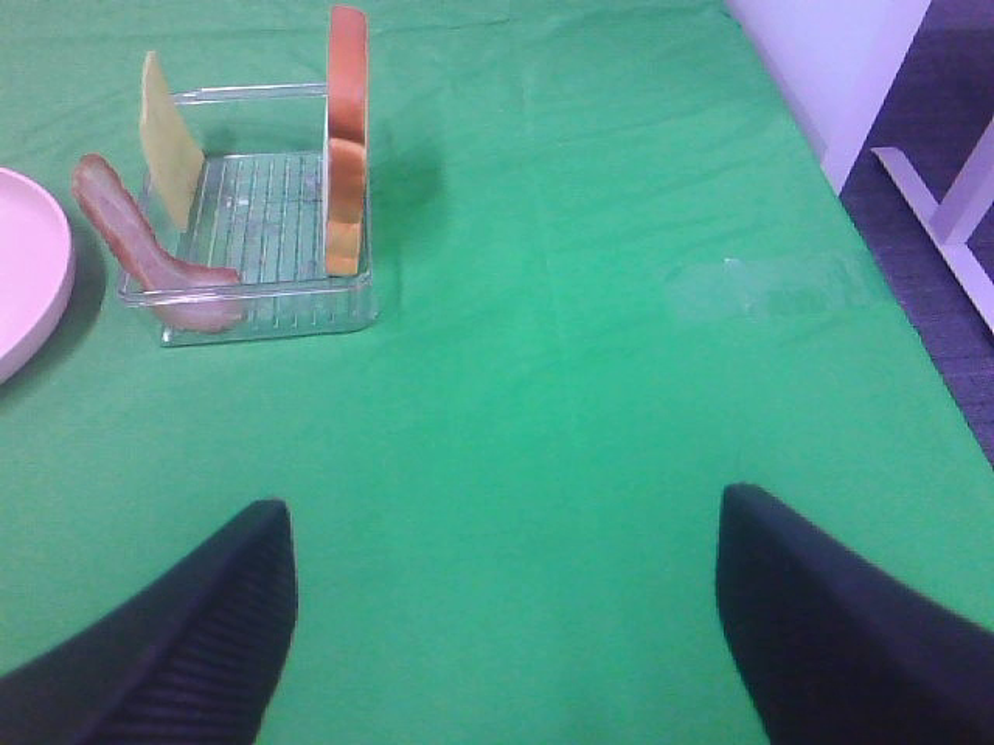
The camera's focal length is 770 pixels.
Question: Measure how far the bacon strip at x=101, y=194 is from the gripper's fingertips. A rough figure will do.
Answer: The Euclidean distance from the gripper fingertips to the bacon strip at x=101, y=194 is 36 centimetres.

